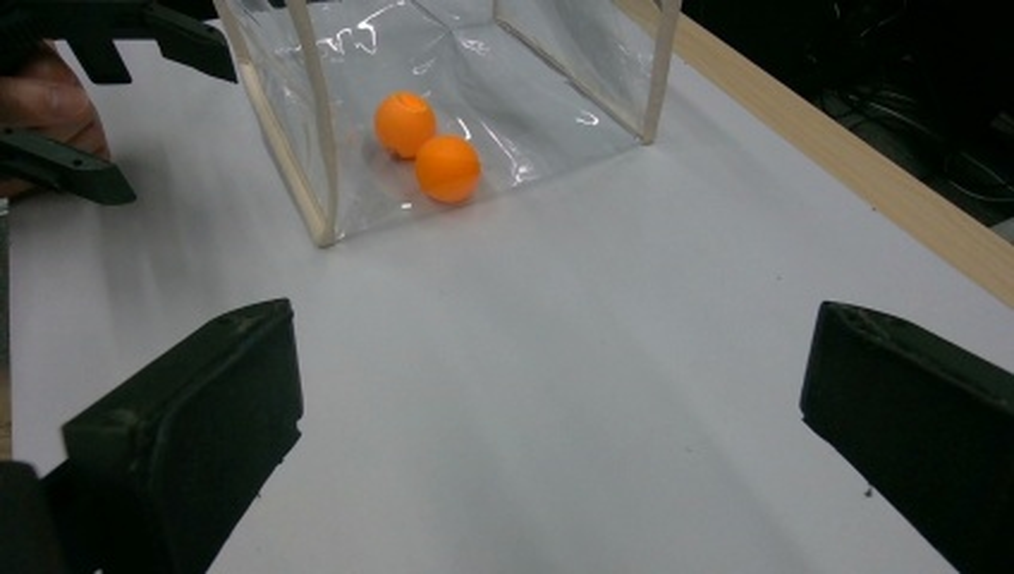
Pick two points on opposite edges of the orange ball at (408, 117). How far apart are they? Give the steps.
Physical span ~ 4.0 cm
Edge pixels: (384, 145), (425, 99)
Span in the image = sqrt((425 - 384)**2 + (145 - 99)**2) = 62 px
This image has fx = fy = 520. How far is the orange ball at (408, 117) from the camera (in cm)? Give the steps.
Distance = focal length * physical span / span in the image = 520 * 4.0 / 62 = 33.5 cm
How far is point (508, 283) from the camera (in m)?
0.29
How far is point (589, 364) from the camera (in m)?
0.27
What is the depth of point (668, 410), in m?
0.26
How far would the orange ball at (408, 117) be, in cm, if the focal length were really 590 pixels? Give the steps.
Distance = focal length * physical span / span in the image = 590 * 4.0 / 62 = 38.1 cm
